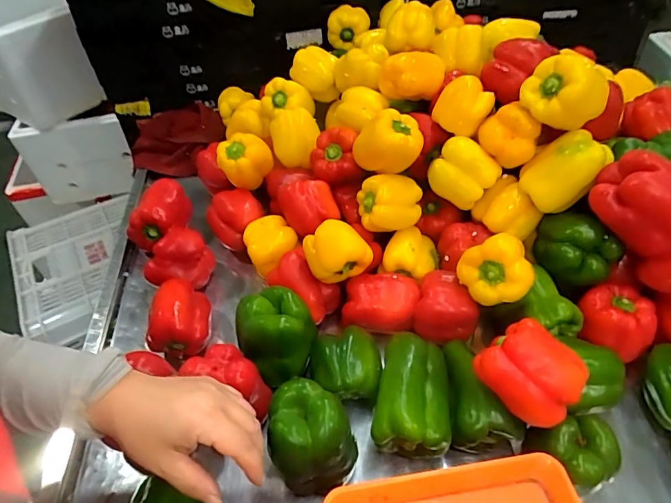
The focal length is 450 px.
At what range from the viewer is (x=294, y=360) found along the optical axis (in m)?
0.518

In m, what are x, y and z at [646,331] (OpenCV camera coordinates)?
(0.352, 0.090, 0.509)

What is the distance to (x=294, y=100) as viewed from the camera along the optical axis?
770 millimetres

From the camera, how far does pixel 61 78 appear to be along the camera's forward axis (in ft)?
3.940

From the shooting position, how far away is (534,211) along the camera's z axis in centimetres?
57.1

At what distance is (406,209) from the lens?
613 millimetres

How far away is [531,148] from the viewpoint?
0.566 meters

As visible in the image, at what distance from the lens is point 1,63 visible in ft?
3.608

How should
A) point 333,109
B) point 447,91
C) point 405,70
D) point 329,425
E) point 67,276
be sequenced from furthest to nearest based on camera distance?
point 67,276 → point 333,109 → point 405,70 → point 447,91 → point 329,425

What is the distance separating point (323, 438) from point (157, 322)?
26.4 centimetres

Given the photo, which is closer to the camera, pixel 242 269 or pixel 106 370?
pixel 106 370

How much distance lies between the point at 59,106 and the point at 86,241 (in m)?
0.407

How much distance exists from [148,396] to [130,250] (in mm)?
426

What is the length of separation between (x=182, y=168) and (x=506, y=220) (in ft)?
2.036

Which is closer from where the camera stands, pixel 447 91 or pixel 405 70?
pixel 447 91

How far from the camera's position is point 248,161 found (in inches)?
26.86

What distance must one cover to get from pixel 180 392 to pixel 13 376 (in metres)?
0.126

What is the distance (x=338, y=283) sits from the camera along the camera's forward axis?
2.023 feet

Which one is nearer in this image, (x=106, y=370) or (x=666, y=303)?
(x=106, y=370)

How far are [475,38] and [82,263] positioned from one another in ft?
3.152

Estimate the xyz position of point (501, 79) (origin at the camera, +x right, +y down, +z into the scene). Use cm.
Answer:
(23.5, -24.3, 63.7)

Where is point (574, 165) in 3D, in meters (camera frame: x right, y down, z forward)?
(0.275, -0.099, 0.517)

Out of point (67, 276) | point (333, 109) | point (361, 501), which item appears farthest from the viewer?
point (67, 276)
